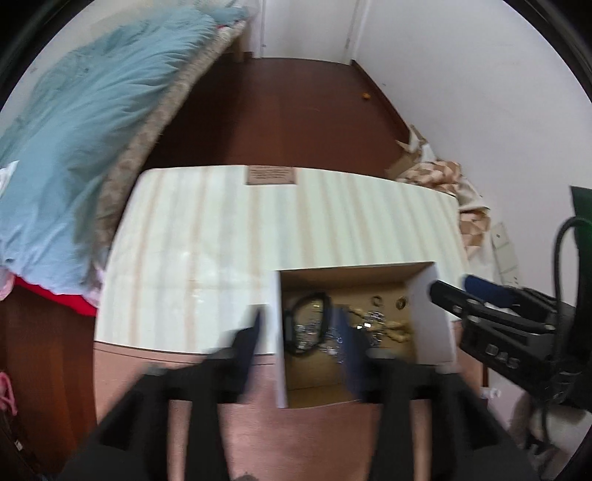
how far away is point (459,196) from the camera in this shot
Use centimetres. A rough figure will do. Approximately 67 centimetres.
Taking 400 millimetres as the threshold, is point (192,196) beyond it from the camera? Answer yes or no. no
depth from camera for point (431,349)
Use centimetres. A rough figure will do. Looks like 21 centimetres.
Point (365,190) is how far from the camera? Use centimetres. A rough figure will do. Somewhere near 34 centimetres.
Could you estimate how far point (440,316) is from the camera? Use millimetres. It's roughly 204 millimetres from the lens.
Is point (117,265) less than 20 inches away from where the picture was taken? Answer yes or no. yes
